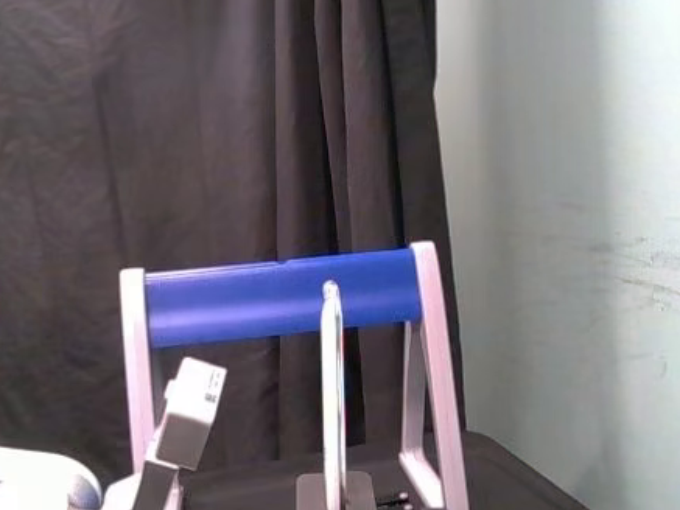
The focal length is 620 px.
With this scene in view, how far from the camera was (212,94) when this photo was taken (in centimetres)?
118.4

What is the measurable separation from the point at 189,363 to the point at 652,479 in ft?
2.80

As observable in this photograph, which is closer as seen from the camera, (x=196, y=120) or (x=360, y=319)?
(x=360, y=319)

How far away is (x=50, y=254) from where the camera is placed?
124.1cm

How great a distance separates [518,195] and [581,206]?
17.4 centimetres

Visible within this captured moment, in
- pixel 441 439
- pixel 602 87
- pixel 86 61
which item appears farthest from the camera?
pixel 86 61

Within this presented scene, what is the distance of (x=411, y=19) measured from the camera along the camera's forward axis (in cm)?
93.3

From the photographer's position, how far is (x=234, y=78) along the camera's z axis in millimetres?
1163

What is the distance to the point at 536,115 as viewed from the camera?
1.08 meters

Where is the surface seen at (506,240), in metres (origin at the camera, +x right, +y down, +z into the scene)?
(0.322, -0.028, 1.219)

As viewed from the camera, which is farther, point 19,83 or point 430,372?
point 19,83

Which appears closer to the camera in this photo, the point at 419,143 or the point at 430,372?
the point at 430,372

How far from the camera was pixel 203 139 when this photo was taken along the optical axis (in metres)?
1.20

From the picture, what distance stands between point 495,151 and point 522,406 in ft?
1.66

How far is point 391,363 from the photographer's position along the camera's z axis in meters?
0.98

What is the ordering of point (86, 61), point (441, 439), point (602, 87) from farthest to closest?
1. point (86, 61)
2. point (602, 87)
3. point (441, 439)

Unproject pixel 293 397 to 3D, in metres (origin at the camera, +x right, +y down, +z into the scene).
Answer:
(-0.087, 0.263, 1.119)

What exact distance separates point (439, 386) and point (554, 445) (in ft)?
2.22

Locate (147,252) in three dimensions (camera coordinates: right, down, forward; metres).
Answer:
(-0.394, -0.004, 1.227)

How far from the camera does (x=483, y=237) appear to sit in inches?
51.35

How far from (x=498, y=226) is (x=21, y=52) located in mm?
1022

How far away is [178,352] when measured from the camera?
1223 millimetres

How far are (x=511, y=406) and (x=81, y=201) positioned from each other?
0.98 meters
